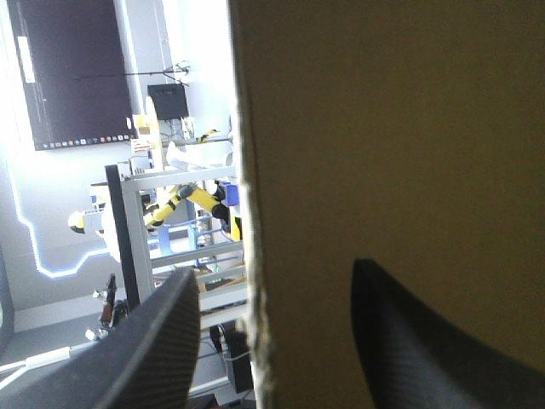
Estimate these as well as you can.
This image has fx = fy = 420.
| depth reading for the point at column 99, row 252 | 4.5 metres |
| the point at column 203, row 92 depth (from camera) | 4.2 metres |
| distance from camera to the point at column 104, row 216 | 2.8 metres |
| point-to-point distance the point at column 99, row 252–the point at column 181, row 134 | 1.6 metres |
| camera depth of the point at column 225, row 219 | 3.4 metres |
| the point at column 57, row 337 range from camera | 4.2 metres |
